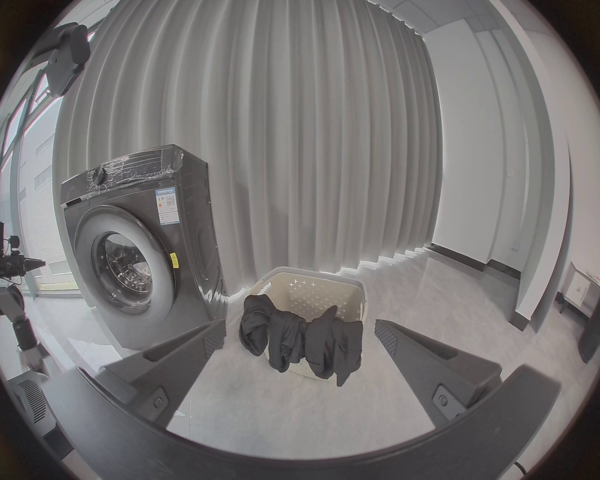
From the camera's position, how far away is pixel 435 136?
124.2 cm

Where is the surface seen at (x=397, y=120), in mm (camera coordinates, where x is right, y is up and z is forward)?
(816, 1005, 1047)

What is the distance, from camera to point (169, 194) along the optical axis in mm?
390

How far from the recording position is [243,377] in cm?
51.0

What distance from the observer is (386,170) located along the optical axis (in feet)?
3.72

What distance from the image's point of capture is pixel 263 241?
102.0cm

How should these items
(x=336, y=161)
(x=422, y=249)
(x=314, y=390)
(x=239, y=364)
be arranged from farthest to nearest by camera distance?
(x=422, y=249)
(x=336, y=161)
(x=239, y=364)
(x=314, y=390)

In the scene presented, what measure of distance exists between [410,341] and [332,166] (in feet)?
3.61

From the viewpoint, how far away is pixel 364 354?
1.976ft

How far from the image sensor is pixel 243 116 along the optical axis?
2.346 feet

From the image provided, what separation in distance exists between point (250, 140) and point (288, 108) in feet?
0.96

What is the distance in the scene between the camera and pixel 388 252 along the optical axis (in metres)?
1.43

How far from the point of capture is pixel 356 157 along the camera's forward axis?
1043mm

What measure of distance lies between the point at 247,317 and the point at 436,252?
86.46 inches

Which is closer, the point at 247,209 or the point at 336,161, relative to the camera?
the point at 247,209

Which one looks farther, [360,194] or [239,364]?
[360,194]

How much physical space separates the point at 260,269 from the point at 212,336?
3.180ft

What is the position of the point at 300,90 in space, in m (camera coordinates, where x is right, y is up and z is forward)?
(0.000, 0.924, 0.783)

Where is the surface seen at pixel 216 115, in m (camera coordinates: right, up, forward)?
(-0.440, 0.658, 0.668)

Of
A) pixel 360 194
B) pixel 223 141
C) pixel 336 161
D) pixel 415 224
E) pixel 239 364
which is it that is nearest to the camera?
pixel 239 364

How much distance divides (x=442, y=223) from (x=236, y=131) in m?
2.21

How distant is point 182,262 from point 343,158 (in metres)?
1.05
